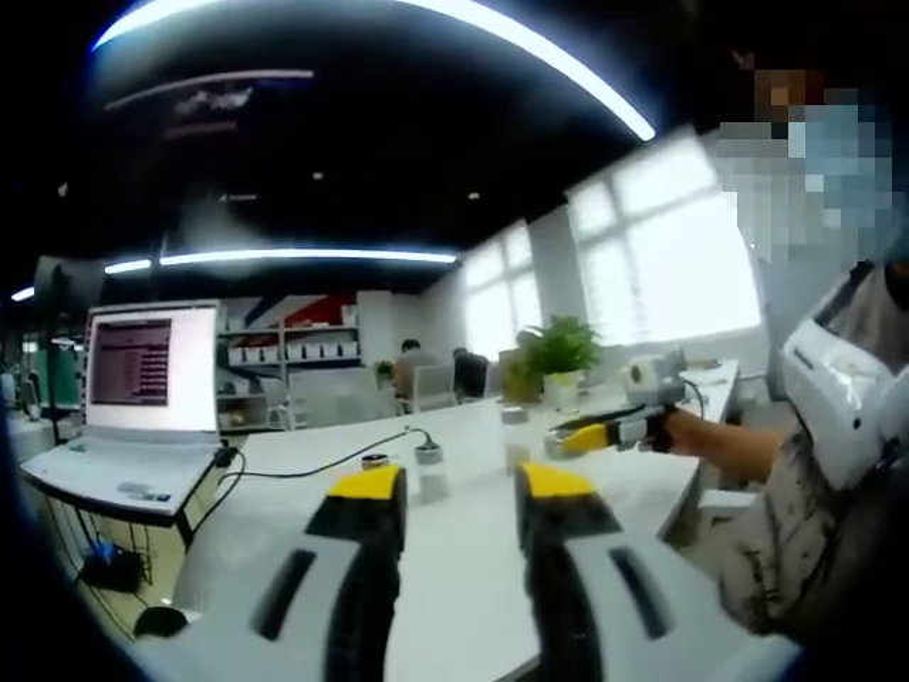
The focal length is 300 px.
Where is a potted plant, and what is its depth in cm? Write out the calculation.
Position in the image: (560, 351)
Endpoints: (531, 377), (595, 345)
Size in the image = √((595 − 531)² + (377 − 345)²) = 72 px
Actual size ≈ 30.2 cm
Depth = focal length × actual size ÷ size in the image = 300 × 30.2 ÷ 72 = 125.8 cm
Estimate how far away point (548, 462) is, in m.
0.539
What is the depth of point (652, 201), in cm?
207.7
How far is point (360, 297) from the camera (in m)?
5.378
